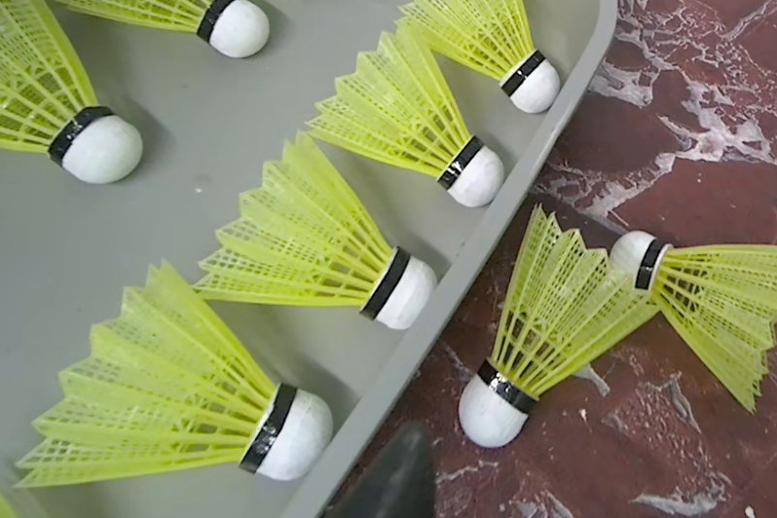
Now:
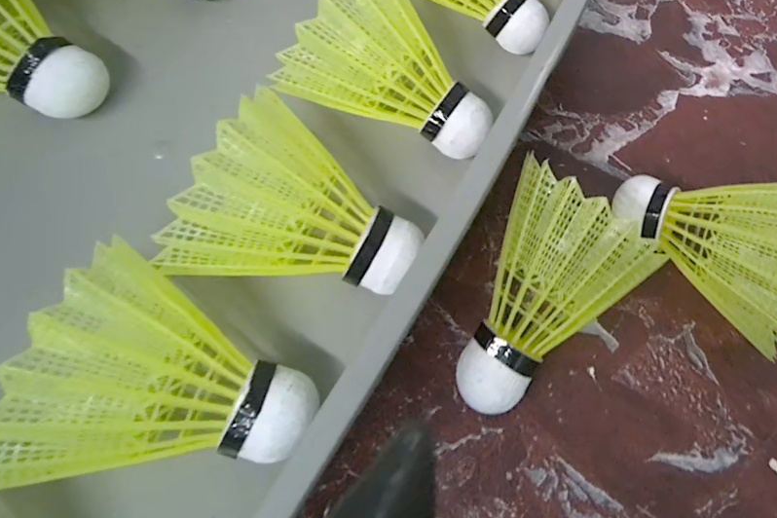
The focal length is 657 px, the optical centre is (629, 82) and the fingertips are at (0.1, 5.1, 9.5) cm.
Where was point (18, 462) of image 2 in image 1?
[68, 461]
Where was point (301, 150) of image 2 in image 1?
[333, 192]
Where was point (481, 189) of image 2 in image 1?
[493, 236]
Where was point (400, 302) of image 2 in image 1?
[414, 336]
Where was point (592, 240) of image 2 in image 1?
[591, 288]
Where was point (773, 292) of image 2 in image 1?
[754, 346]
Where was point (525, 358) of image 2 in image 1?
[523, 395]
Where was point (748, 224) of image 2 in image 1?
[733, 282]
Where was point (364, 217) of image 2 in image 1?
[384, 256]
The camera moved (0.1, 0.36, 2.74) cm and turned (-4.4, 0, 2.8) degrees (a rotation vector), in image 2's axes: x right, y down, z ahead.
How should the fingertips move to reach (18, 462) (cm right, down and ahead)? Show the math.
Same point in image 1: (68, 461)
Lens distortion: small
Corrected for the turn = (68, 461) rotated by (4.4, 0, -2.8) degrees = (108, 422)
Shift in x = 108 − 18 = 90 px
Pixels from centre = 108 − 629 = -521 px
Depth = (focal length × move right − pixels from centre × move ahead) ÷ shift = (657 × 0.1 − (-521) × 2.74) ÷ 90 = (65.7 − (-1427.54)) ÷ 90 = 1493.24 ÷ 90 = 16.6 cm
Right of the camera ≈ -15.5 cm
Down from the camera ≈ 9.0 cm
From the fingertips = (right, down, depth) − fingertips = (-15.5, 9.0, 16.6) − (0.1, 5.1, 9.5) = (-15.6, 3.9, 7.1) cm
Between the fingers? no
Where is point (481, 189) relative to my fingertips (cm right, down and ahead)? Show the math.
Same point in image 1: (493, 236)
Lens distortion: small
Corrected for the turn = (493, 236) rotated by (4.4, 0, -2.8) degrees = (501, 190)
Shift in x = 501 − 481 = 20 px
Pixels from centre = 501 − 629 = -128 px
Depth = (focal length × move right − pixels from centre × move ahead) ÷ shift = (657 × 0.1 − (-128) × 2.74) ÷ 20 = (65.7 − (-350.72)) ÷ 20 = 416.42 ÷ 20 = 20.8 cm
Right of the camera ≈ -4.7 cm
Down from the camera ≈ 3.2 cm
From the fingertips = (right, down, depth) − fingertips = (-4.7, 3.2, 20.8) − (0.1, 5.1, 9.5) = (-4.8, -1.9, 11.3) cm
Between the fingers? no
